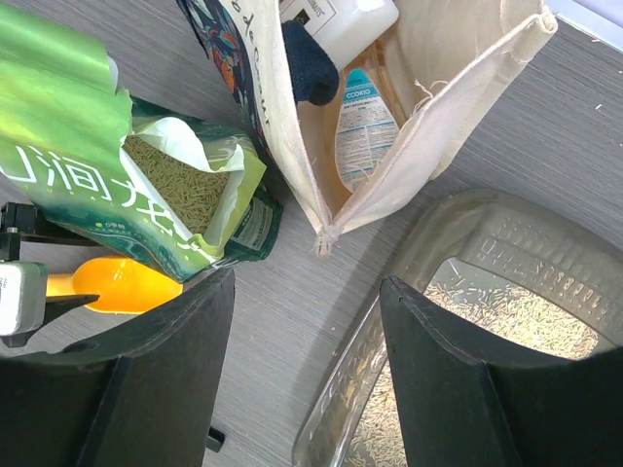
Between the tote bag seen at 455,53 and the image centre, which has the larger pixel x-coordinate, the centre or the object? Answer: The object.
Applying a synthetic depth-of-field filter focused right near the lens, which would lose more detail, the yellow scoop seen at 128,287 or the green pouch seen at 68,119? Answer: The yellow scoop.
For 'the gripper does not have the yellow scoop seen at 128,287 on its ___ side' to be accurate in the camera view, which word goes in the blank, right or left? Answer: Right.
Consider two claims. First: the green pouch seen at 68,119 is farther from the lens than the yellow scoop seen at 128,287. Second: the yellow scoop seen at 128,287 is farther from the lens than the green pouch seen at 68,119. Which one is wrong, the first claim or the second claim? Answer: The first claim.
